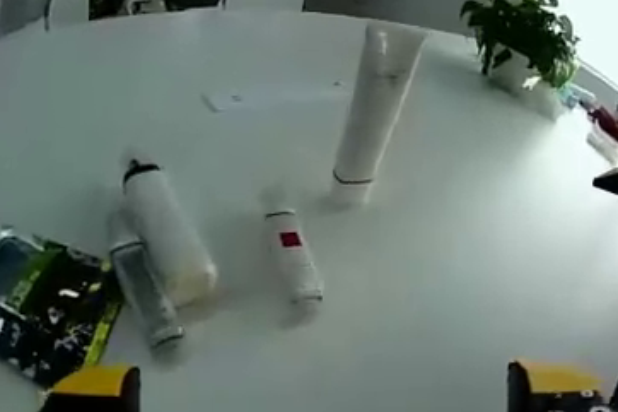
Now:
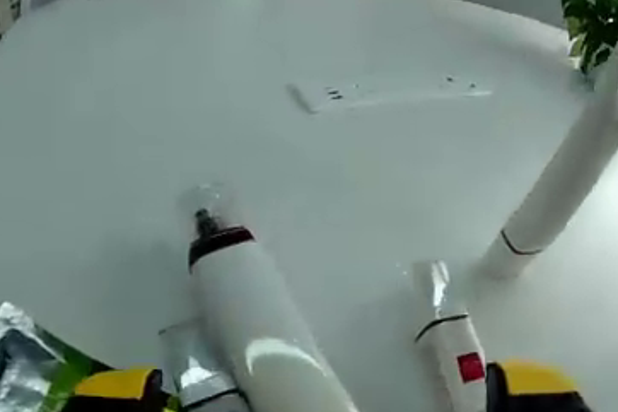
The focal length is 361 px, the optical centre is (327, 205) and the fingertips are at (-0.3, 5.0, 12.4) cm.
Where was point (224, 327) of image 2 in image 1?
[136, 212]
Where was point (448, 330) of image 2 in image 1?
[277, 221]
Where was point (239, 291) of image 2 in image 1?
[147, 194]
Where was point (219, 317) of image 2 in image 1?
[134, 208]
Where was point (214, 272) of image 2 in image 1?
[134, 186]
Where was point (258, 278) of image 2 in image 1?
[158, 188]
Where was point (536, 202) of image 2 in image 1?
[343, 139]
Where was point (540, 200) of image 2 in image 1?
[343, 136]
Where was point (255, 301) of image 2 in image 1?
[155, 199]
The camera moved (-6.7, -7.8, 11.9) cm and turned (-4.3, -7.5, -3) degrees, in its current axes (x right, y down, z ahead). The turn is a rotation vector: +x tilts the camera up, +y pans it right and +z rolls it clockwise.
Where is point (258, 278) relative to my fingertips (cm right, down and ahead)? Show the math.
In image 1: (158, 188)
Lens distortion: noticeable, but triangulation still works here
Corrected for the turn = (158, 188) rotated by (4.3, 7.5, 3) degrees = (213, 155)
Parallax in y = 155 − 278 = -123 px
Pixels from centre = 155 − 205 = -50 px
Depth = (focal length × move down − pixels from centre × move ahead) ÷ parallax = (361 × (-7.8) − (-50) × 11.9) ÷ (-123) = (-2815.8 − (-595)) ÷ (-123) = -2220.8 ÷ (-123) = 18.1 cm
Right of the camera = (x − centre x) × depth ÷ focal length = (258 − 327) × 18.1 ÷ 361 = -3.5 cm
Down from the camera = (y − centre y) × depth ÷ focal length = (278 − 205) × 18.1 ÷ 361 = 3.7 cm
Offset = (right, down, depth) − fingertips = (-3.5, 3.7, 18.1) − (-0.3, 5.0, 12.4) = (-3.2, -1.3, 5.7) cm
Between the fingers? no
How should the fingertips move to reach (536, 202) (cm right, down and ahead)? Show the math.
In image 1: (343, 139)
Lens distortion: too large to triangulate
Depth by eye ≈ 19.5 cm
Right of the camera ≈ 12.9 cm
Down from the camera ≈ -0.2 cm
Offset = (right, down, depth) − fingertips = (12.9, -0.2, 19.5) − (-0.3, 5.0, 12.4) = (13.2, -5.2, 7.1) cm
Between the fingers? no
